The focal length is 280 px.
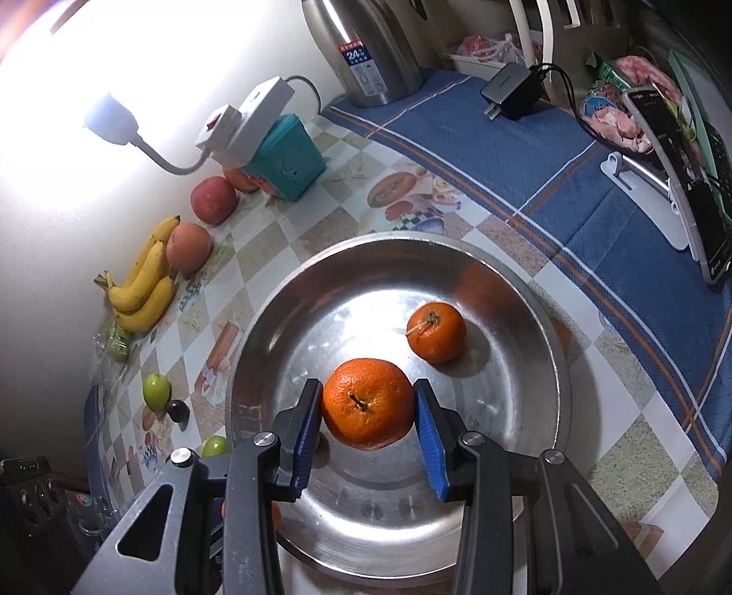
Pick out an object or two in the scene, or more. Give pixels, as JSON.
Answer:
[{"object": "charger", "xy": [513, 92]}, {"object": "stand", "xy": [645, 204]}]

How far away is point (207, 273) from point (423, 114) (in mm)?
357

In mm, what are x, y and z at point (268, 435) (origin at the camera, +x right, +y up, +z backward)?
(-30, -38, -79)

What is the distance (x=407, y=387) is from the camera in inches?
4.28

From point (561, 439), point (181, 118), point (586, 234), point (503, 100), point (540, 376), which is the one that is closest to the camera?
point (561, 439)

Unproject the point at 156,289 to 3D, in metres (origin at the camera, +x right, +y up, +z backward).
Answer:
(-0.322, 0.040, -0.347)

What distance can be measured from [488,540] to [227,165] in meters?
0.339

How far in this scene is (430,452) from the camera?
0.082 m

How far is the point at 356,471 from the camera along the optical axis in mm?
173

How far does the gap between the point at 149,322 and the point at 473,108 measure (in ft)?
1.845

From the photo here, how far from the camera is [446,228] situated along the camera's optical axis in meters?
0.212

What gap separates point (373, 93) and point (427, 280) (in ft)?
1.086

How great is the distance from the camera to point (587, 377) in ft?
0.428

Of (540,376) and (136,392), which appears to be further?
(136,392)

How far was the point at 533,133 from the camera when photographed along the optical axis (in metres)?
0.210

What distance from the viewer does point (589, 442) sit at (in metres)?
0.116

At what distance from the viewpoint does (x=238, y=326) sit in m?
0.270

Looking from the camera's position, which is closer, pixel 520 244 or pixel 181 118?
pixel 520 244
